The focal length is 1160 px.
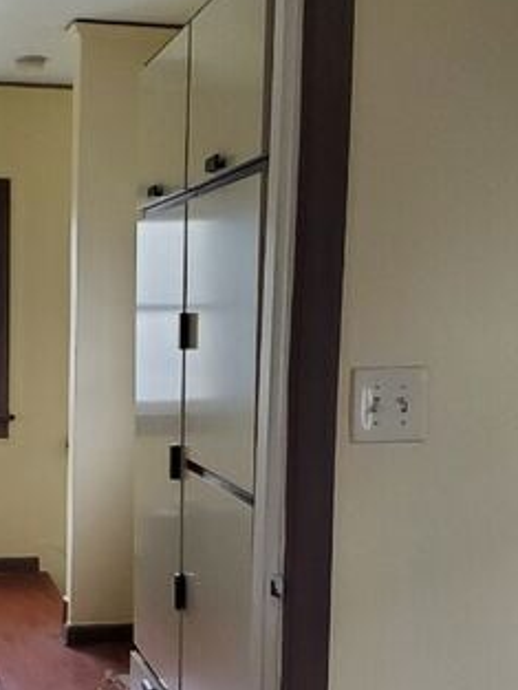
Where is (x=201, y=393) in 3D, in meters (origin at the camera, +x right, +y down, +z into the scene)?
(-0.13, 0.11, 2.55)

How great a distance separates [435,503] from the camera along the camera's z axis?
1994 millimetres

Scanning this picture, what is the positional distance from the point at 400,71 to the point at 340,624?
915 mm

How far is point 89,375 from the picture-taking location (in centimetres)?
469

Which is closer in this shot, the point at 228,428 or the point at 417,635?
the point at 417,635

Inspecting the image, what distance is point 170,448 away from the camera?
2768 mm

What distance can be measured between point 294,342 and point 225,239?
56 centimetres

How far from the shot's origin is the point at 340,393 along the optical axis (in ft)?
6.34

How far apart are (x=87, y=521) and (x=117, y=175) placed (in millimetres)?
1420

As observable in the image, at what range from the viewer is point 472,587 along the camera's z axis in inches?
79.4

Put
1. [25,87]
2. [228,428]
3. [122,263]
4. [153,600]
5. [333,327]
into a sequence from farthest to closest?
[25,87], [122,263], [153,600], [228,428], [333,327]

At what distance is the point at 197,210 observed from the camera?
2.64m

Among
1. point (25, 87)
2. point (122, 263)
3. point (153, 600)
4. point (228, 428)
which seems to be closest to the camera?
point (228, 428)

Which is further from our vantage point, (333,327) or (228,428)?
(228,428)

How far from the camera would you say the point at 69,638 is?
182 inches

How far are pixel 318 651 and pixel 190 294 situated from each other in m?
1.01

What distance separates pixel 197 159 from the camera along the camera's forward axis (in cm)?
262

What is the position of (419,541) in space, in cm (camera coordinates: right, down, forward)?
(27, 33, 199)

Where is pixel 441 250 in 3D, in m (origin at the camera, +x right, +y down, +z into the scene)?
(0.30, -0.15, 1.98)

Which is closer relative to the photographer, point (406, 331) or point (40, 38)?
point (406, 331)

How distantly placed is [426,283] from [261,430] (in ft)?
1.23

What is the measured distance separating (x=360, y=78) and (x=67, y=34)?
10.3 feet

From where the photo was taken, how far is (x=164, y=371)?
2889 millimetres
